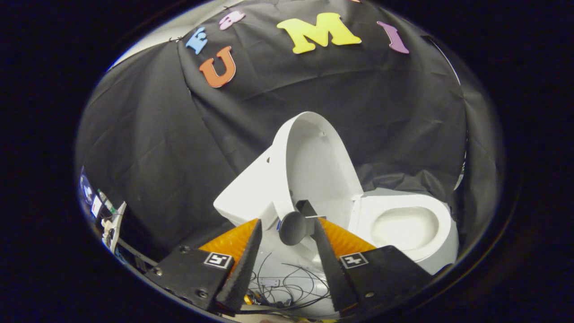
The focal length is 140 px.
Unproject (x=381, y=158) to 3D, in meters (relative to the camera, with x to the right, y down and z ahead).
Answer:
(0.692, -0.045, 0.953)

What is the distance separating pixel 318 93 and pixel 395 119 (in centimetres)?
55.7

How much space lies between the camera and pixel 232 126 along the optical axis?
3.384ft

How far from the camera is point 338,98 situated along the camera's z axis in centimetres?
76.1

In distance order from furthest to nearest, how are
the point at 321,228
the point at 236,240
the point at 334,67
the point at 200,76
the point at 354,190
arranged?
1. the point at 200,76
2. the point at 334,67
3. the point at 354,190
4. the point at 321,228
5. the point at 236,240

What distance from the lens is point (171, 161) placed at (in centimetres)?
78.7

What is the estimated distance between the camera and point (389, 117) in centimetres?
74.2

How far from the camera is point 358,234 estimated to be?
36.3cm

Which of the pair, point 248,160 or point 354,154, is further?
point 248,160

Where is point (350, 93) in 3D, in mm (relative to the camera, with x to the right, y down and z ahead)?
(355, -481, 721)

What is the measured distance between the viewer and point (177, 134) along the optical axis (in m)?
0.812

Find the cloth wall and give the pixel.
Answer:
(156, 134)

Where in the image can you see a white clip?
(107, 220)

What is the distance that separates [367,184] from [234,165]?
1.179 meters

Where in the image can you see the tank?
(245, 199)

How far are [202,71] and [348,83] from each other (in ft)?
3.534

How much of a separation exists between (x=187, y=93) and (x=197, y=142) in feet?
1.654

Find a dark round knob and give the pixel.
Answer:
(291, 228)

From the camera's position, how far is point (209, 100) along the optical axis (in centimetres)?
88.8

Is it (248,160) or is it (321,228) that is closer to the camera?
(321,228)

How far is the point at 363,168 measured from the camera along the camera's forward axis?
106.2 cm
